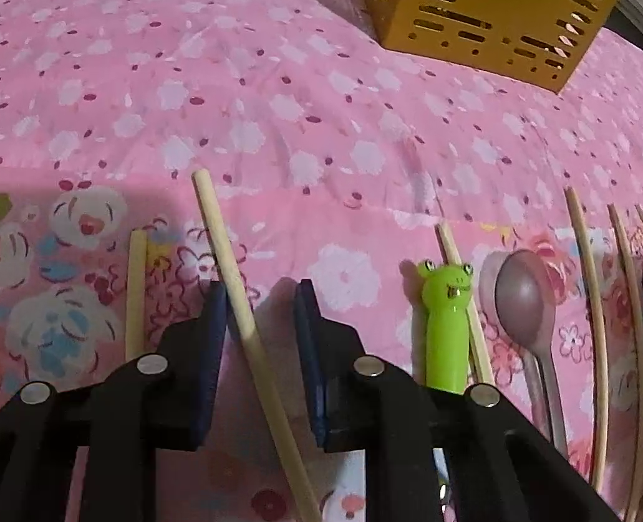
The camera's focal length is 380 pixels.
[request] Which would the camera see as farther away: the spot at pixel column 101, row 24 or the spot at pixel column 224, row 499? Use a full sentence.
[reply] Of the pair the spot at pixel column 101, row 24 and the spot at pixel column 224, row 499, the one farther out is the spot at pixel column 101, row 24.
[request] Which would the camera see as farther away: the spot at pixel column 267, row 152 or the spot at pixel column 375, row 30? Use a full sentence.
[reply] Of the pair the spot at pixel column 267, row 152 and the spot at pixel column 375, row 30, the one farther out is the spot at pixel column 375, row 30.
[request] Which would the camera see as farther away: the spot at pixel column 273, row 389 or the spot at pixel column 458, row 227? Use a full sentence.
[reply] Of the pair the spot at pixel column 273, row 389 and the spot at pixel column 458, row 227, the one farther out is the spot at pixel column 458, row 227.
[request] How far is the spot at pixel column 284, row 479 from where the picture was taken? Use a full sentence.
[reply] The spot at pixel column 284, row 479 appears at a camera distance of 10.8 cm.
[request] How long would a straight line from the spot at pixel column 101, row 24 to the spot at pixel column 224, row 499 be? Use a full sentence.
[reply] The straight-line distance between the spot at pixel column 101, row 24 and the spot at pixel column 224, row 499 is 23.9 cm.
